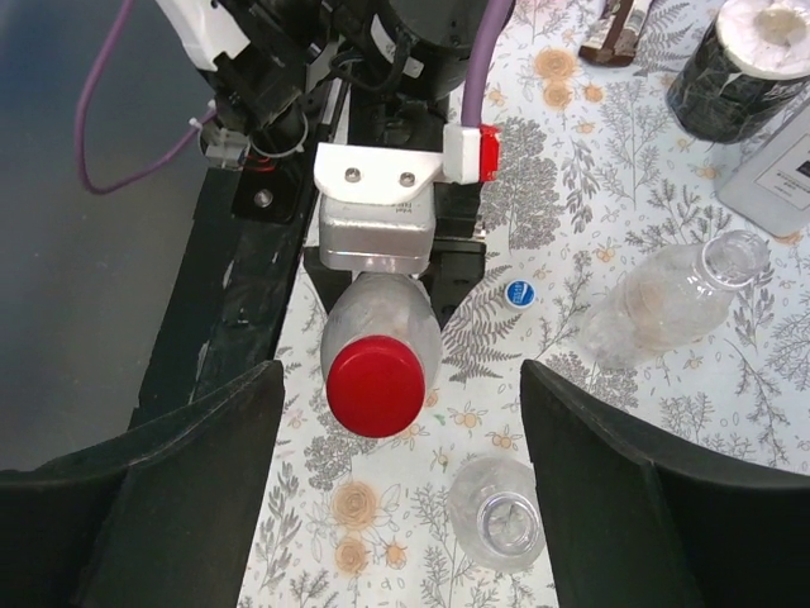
**Question:** How far is the red cap located at (375, 383) from the end of the gripper fingers? Round it. Reply in plain English.
**Answer:** The Euclidean distance from the gripper fingertips to the red cap located at (375, 383) is 1 cm.

**Question:** How far sideways must you move the gripper to be aligned with the blue bottle cap located at (519, 291)? Round it. Reply in plain English.
**Answer:** The left/right gap between the gripper fingers and the blue bottle cap located at (519, 291) measures 11 cm to the right.

**Question:** Is the gripper going to be short of the blue bottle cap located at (519, 291) even after moving 40 cm in the direction it points? Reply YES or NO.
**Answer:** NO.

